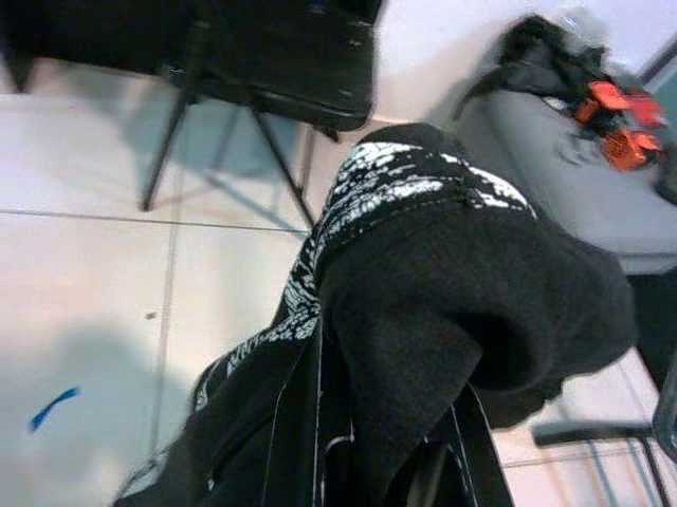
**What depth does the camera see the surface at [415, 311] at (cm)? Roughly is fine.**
6 cm

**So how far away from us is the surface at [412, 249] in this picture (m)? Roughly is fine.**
0.06 m

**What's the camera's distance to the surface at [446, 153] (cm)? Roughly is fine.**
9 cm

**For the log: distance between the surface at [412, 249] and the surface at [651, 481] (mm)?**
1216 mm

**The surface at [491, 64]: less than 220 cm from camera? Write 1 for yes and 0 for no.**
1

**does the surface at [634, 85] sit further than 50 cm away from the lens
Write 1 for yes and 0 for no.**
1

